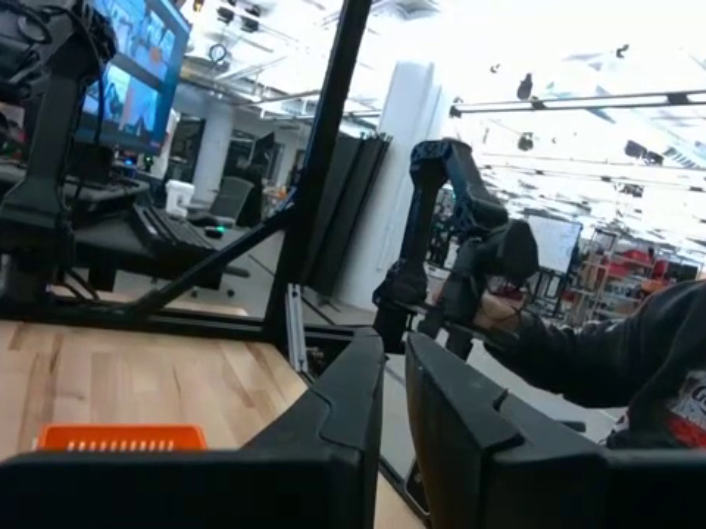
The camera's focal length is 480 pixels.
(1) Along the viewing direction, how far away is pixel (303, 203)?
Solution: 67.2 cm
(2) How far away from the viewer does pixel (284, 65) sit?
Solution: 416.3 cm
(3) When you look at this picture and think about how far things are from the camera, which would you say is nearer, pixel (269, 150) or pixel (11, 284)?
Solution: pixel (11, 284)
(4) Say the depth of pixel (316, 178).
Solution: 66.6 cm
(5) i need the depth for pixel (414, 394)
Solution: 9.4 cm
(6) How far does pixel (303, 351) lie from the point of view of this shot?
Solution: 64.0 cm
